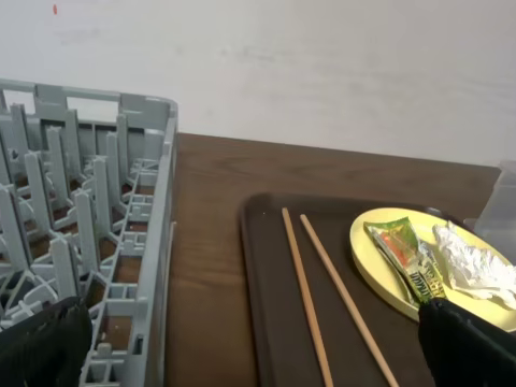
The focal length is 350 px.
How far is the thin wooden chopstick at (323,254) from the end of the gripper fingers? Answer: Around 0.288 m.
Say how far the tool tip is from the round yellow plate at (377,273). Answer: Around 0.298 m.
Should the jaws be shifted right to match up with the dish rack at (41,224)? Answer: Nope.
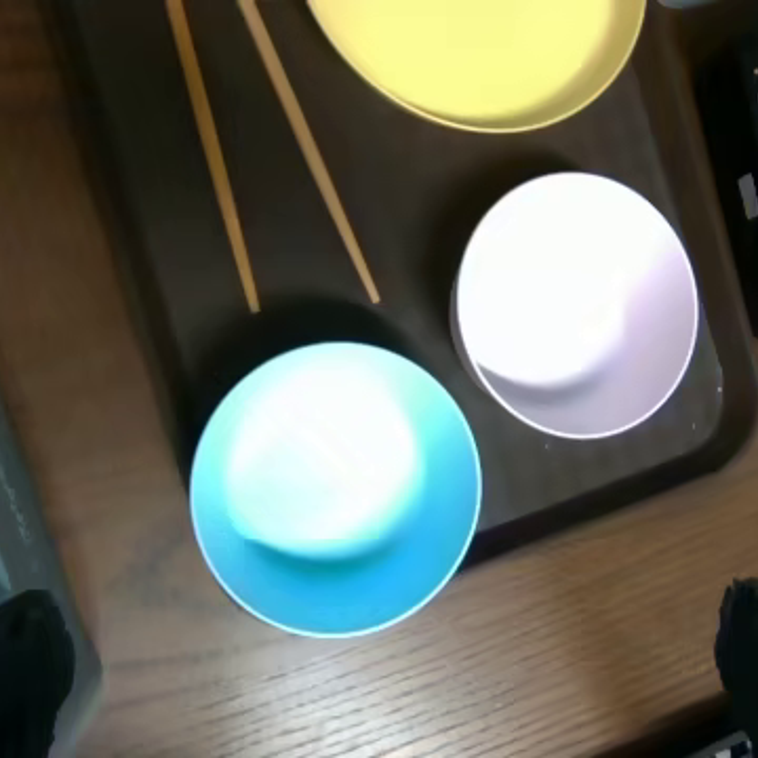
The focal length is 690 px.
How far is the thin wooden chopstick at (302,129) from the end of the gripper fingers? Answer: Around 0.280 m.
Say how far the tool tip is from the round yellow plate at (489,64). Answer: Around 0.324 m.
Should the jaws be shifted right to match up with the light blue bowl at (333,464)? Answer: Nope.
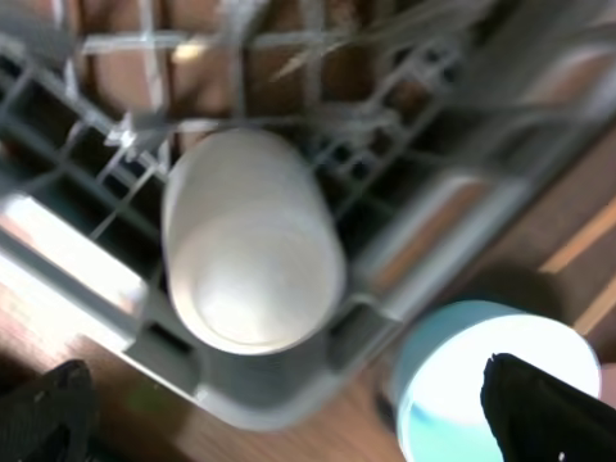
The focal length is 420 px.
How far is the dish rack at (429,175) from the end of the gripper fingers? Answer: Around 0.123 m.
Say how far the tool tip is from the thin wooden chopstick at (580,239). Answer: Around 0.260 m.
